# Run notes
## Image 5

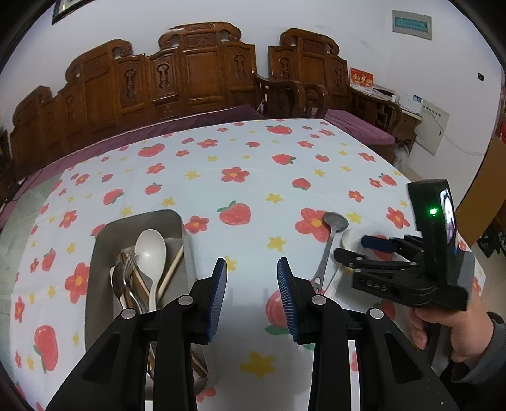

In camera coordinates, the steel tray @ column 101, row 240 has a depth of 19.5 centimetres.
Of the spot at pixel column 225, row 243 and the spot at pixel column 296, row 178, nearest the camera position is the spot at pixel column 225, row 243.
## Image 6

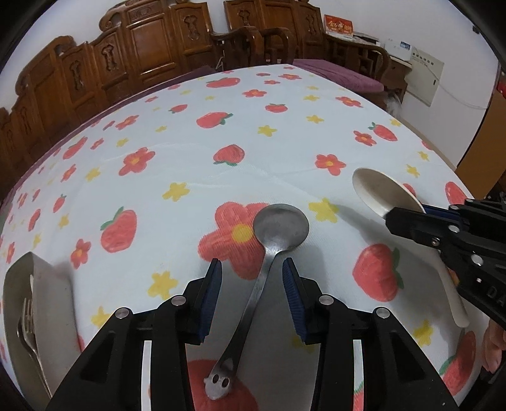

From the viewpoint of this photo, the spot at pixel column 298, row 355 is 10.1 centimetres away.
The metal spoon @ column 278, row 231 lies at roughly 14.8 centimetres from the camera.
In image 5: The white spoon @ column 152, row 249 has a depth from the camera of 21.5 centimetres.
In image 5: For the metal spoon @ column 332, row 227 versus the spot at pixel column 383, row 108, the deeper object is the spot at pixel column 383, row 108.
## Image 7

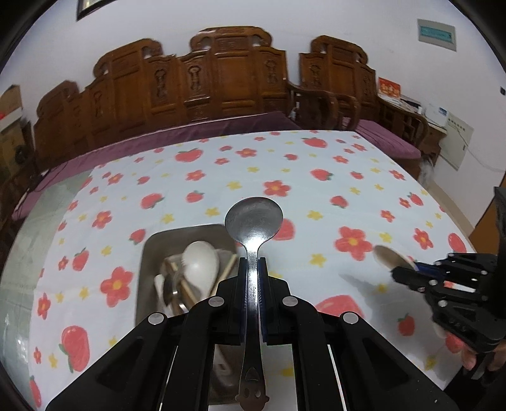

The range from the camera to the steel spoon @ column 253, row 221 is 14.7 centimetres.
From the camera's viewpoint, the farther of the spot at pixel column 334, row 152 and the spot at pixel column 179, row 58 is the spot at pixel column 179, row 58.
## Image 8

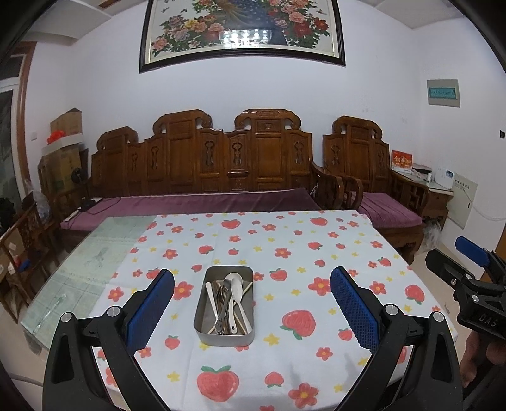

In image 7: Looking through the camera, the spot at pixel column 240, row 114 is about 111.4 centimetres away.
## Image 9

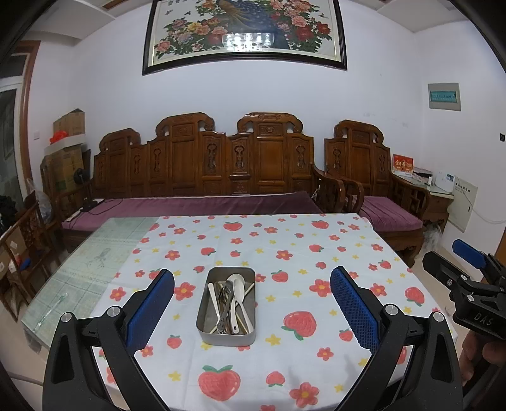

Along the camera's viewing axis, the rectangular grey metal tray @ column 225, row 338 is 32.5 centimetres out.
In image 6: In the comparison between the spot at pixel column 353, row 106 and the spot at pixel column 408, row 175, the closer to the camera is the spot at pixel column 408, row 175.
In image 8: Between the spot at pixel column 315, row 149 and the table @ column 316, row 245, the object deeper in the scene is the spot at pixel column 315, row 149.
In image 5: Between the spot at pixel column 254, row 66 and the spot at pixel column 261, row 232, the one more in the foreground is the spot at pixel column 261, row 232.
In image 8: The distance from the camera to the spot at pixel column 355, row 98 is 130.8 centimetres.
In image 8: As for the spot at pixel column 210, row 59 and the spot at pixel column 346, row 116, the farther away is the spot at pixel column 346, row 116.
